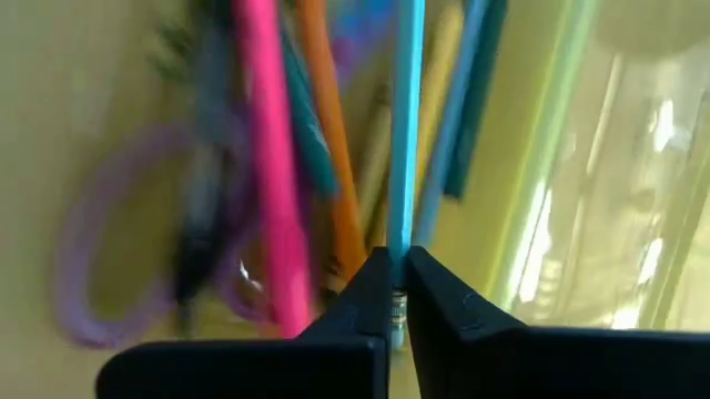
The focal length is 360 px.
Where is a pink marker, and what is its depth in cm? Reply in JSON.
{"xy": [262, 32], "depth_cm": 10.4}
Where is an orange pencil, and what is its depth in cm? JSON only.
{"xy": [351, 254], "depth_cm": 12.1}
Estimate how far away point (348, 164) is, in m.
0.120
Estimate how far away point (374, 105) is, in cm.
13.1
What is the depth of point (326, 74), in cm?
11.4
